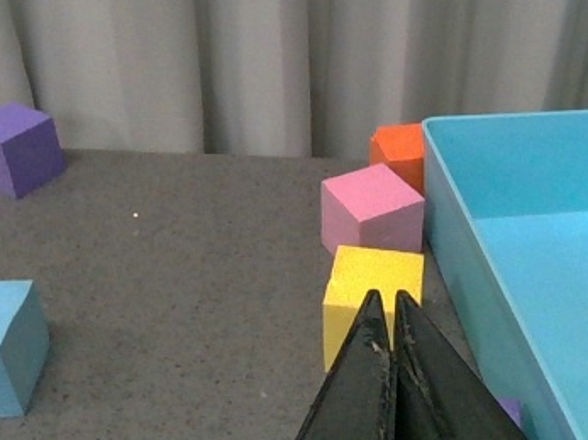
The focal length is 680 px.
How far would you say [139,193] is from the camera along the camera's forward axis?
0.630 metres

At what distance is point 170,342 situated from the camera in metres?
0.478

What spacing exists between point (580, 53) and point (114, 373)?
52.2 cm

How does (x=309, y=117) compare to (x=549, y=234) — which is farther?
(x=309, y=117)

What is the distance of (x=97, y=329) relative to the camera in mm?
491

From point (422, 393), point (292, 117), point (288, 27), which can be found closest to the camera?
point (422, 393)

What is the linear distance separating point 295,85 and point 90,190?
21.7 centimetres

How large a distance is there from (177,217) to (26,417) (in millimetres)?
217

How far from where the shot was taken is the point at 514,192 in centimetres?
56.9

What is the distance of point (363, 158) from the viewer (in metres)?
0.720

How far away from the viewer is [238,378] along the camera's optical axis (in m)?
0.451

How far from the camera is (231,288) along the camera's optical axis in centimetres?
52.1

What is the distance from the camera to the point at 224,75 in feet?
2.177

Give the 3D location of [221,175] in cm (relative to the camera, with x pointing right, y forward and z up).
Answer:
(-7.0, 65.1, 4.4)

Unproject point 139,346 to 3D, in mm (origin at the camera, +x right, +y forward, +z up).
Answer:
(-106, 478, -86)

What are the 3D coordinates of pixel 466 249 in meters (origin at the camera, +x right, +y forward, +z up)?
(0.112, 0.439, -0.019)

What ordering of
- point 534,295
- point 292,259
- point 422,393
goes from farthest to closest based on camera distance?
1. point 292,259
2. point 534,295
3. point 422,393

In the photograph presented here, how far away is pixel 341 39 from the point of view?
2.142 feet

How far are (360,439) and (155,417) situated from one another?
15.03 inches

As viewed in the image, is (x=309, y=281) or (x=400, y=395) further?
(x=309, y=281)

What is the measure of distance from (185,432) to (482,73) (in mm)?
456

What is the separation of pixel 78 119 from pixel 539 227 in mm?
464

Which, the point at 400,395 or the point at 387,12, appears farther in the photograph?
the point at 387,12
